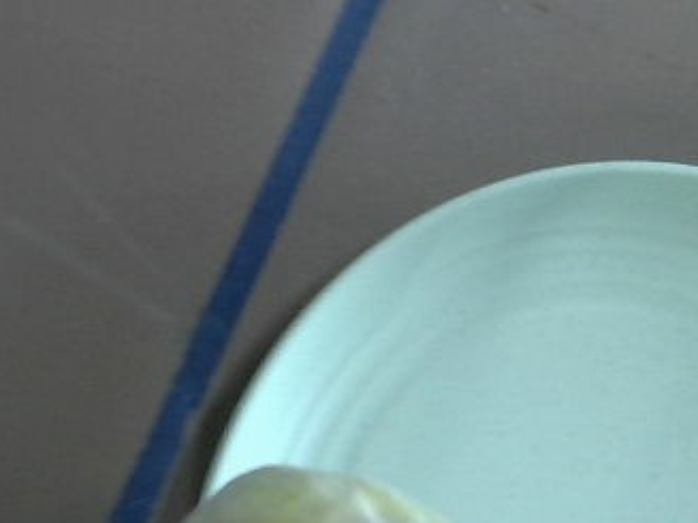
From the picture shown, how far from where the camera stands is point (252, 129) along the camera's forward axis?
0.278 m

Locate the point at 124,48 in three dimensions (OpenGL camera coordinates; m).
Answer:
(-0.063, 0.060, -0.271)

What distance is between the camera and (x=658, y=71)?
0.300 m

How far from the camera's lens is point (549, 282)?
28.1 centimetres

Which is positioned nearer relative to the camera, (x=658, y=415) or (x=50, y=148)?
(x=50, y=148)

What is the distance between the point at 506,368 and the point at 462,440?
0.023 metres

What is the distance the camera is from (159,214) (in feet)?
0.896

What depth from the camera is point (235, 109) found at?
0.277 meters

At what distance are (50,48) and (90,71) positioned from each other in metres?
0.013

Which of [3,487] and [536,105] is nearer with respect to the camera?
[3,487]

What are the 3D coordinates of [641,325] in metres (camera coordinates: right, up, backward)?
(0.080, -0.017, -0.289)

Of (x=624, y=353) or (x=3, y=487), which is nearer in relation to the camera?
(x=3, y=487)

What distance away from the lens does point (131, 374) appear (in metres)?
0.272

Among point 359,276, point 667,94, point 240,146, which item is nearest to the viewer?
point 359,276

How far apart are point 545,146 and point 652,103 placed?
0.114 feet

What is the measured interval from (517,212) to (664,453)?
81 mm

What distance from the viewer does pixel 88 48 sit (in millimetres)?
269

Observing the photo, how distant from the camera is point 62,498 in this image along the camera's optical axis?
269mm

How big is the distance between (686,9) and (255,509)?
8.24 inches

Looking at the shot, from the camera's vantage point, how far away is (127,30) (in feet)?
0.890

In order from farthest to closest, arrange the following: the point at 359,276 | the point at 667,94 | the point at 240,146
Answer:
the point at 667,94 → the point at 240,146 → the point at 359,276

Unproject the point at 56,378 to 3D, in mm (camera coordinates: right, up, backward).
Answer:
(-80, -33, -268)

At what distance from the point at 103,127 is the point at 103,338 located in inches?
2.33
